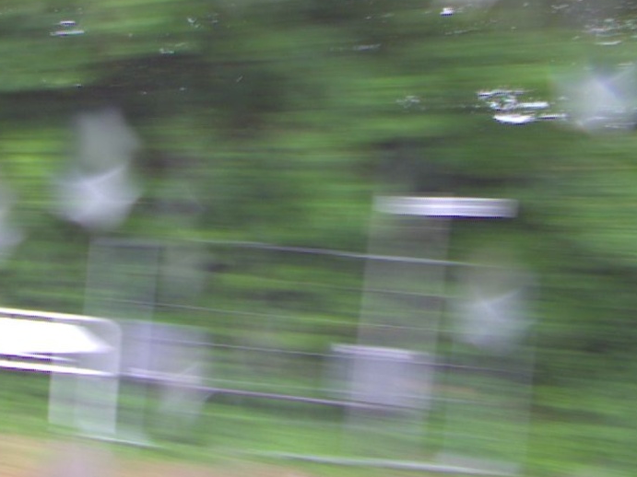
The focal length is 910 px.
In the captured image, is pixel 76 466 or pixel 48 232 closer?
pixel 76 466

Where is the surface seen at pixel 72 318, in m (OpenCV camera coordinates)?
(-2.25, 0.69, 8.11)

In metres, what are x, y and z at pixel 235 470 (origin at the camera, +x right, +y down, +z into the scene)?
(-0.72, 1.92, 7.69)

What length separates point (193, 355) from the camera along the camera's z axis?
826cm

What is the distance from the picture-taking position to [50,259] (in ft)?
26.3

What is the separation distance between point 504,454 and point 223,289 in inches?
119

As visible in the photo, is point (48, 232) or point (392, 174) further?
point (392, 174)

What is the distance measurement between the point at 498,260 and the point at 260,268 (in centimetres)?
213

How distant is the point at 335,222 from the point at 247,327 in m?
1.39

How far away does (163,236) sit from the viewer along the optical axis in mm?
7915

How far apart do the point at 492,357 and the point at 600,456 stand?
1.35m

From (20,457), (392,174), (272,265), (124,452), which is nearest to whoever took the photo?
(20,457)

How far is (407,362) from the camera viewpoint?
843 centimetres

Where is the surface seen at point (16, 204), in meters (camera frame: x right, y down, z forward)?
(-2.50, -0.28, 7.38)

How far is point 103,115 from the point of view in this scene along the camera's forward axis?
8763 mm

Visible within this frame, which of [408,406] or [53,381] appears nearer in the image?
[53,381]

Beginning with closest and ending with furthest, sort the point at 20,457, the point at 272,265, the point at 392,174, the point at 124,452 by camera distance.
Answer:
1. the point at 20,457
2. the point at 124,452
3. the point at 272,265
4. the point at 392,174

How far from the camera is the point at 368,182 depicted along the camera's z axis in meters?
8.64

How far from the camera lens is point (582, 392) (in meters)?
9.01

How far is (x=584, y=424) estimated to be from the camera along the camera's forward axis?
28.6 ft

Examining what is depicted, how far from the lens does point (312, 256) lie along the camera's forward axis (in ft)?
27.5

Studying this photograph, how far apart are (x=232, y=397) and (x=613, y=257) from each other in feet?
12.1

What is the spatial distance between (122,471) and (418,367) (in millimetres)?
3016
